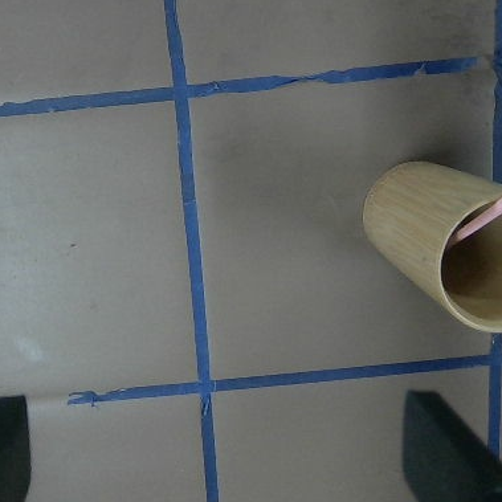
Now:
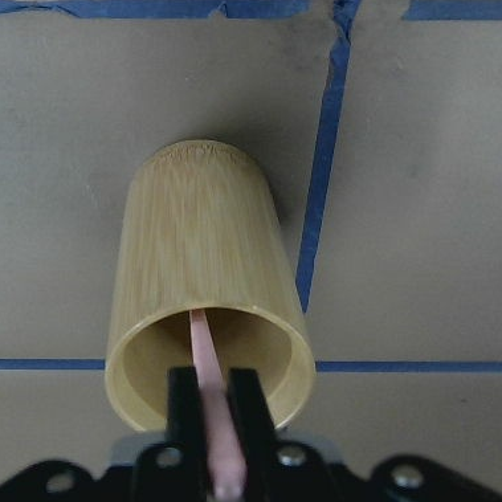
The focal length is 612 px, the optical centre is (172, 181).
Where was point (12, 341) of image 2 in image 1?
[269, 356]
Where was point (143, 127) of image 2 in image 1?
[373, 156]
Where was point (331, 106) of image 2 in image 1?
[500, 128]
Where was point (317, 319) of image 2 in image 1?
out of view
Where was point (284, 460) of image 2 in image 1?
on the gripper
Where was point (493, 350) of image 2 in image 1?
out of view
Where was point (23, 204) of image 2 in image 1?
[286, 226]
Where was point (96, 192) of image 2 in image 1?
[340, 211]
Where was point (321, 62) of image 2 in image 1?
[489, 98]
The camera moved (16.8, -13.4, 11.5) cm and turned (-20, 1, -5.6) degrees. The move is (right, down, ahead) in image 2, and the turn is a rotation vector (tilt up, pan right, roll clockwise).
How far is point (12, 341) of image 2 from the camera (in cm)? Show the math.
Same point in image 1: (269, 356)
Lens distortion: small
With the camera's turn undone = (269, 356) rotated by (20, -1, 5.6) degrees = (248, 146)
Shift in x = 248 - 12 = 236 px
Pixels from centre = 248 - 172 = 76 px
Depth = (focal length · move right - pixels from centre · move ahead) / shift = (612 · 16.8 - 76 · 11.5) / 236 = (10281.6 - 874) / 236 = 9407.6 / 236 = 39.9 cm
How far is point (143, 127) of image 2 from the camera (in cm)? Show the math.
Same point in image 1: (373, 156)
Lens distortion: small
With the camera's turn undone = (373, 156) rotated by (20, -1, 5.6) degrees = (388, -48)
Shift in x = 388 - 143 = 245 px
Pixels from centre = 388 - 172 = 216 px
Depth = (focal length · move right - pixels from centre · move ahead) / shift = (612 · 16.8 - 216 · 11.5) / 245 = (10281.6 - 2484) / 245 = 7797.6 / 245 = 31.8 cm
